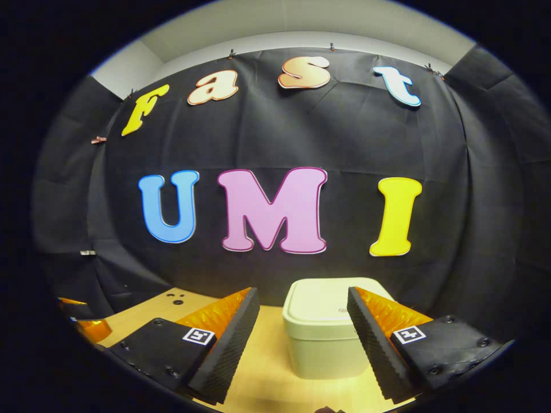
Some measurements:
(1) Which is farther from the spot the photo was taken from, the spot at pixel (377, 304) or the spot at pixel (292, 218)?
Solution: the spot at pixel (292, 218)
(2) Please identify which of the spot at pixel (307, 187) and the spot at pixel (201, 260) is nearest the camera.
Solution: the spot at pixel (307, 187)
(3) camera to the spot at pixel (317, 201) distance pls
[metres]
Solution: 0.545 meters
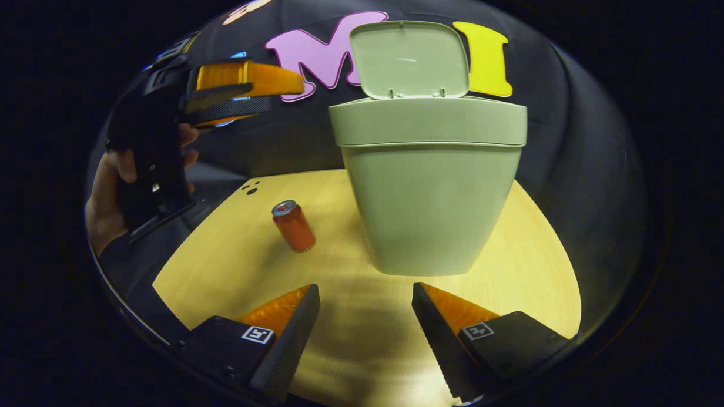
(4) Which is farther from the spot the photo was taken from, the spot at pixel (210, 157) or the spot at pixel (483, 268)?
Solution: the spot at pixel (210, 157)
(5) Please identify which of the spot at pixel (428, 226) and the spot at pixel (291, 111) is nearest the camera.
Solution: the spot at pixel (428, 226)
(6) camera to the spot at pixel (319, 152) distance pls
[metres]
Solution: 0.619 meters
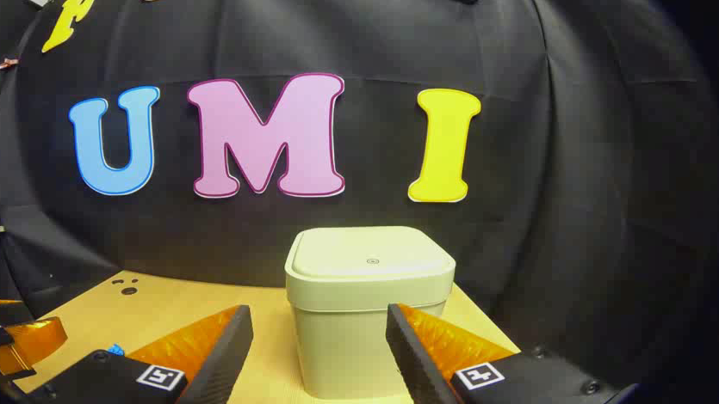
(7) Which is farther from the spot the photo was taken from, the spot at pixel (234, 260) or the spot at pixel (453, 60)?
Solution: the spot at pixel (234, 260)
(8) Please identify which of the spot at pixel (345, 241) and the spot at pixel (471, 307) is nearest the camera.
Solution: the spot at pixel (345, 241)
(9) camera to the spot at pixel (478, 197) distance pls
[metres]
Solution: 0.675 meters
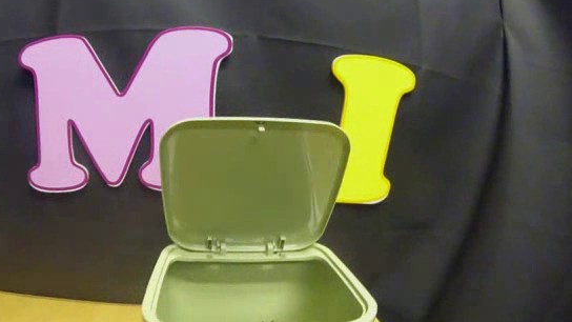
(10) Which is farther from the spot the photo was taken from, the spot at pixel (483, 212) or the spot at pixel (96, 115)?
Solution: the spot at pixel (483, 212)
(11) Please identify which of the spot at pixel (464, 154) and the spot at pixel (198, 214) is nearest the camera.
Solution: the spot at pixel (198, 214)
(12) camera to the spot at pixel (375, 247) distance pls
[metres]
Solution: 0.670 meters
